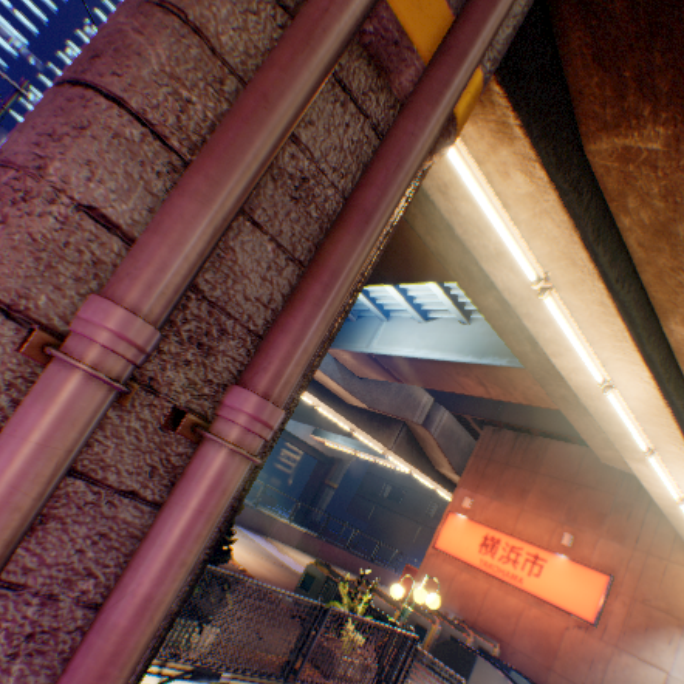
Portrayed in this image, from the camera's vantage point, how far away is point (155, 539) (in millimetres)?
1651

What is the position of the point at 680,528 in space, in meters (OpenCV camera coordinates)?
(8.81, 4.85, 11.79)

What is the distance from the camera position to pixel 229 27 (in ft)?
6.87

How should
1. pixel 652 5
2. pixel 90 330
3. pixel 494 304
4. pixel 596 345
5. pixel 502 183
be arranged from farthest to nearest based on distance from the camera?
pixel 494 304, pixel 596 345, pixel 502 183, pixel 652 5, pixel 90 330

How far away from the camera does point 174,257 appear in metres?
1.62

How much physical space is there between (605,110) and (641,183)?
33.5 inches

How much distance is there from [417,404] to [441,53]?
20.0 meters

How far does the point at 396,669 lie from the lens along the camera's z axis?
331 inches

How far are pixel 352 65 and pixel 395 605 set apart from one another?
12.9m

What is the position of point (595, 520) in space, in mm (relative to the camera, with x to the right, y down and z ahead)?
(8632, 6099, 15662)

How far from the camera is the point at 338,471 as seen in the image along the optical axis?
47500 mm

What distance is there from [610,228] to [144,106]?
17.4 ft

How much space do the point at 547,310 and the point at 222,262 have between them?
18.4ft

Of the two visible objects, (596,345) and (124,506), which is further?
(596,345)

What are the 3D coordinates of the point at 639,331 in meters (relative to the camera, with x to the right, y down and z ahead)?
(3.95, -0.12, 6.34)

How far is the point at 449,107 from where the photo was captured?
2317 millimetres

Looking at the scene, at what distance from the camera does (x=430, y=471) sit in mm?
24571

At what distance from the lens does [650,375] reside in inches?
263

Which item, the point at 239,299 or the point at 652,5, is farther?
the point at 652,5

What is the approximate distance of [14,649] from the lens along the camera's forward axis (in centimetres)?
169

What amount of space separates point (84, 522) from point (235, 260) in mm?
1152

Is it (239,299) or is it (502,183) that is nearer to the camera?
(239,299)

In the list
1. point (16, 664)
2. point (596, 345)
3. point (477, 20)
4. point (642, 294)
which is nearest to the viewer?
point (16, 664)
